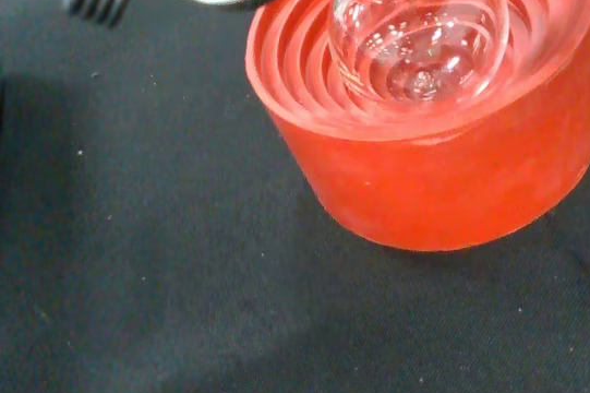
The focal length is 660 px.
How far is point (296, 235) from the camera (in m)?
0.21
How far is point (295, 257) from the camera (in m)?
0.20
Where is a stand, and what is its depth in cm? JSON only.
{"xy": [436, 133], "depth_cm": 14.8}
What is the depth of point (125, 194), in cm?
23.9
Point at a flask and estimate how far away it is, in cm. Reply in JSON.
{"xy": [421, 20], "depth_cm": 16.6}
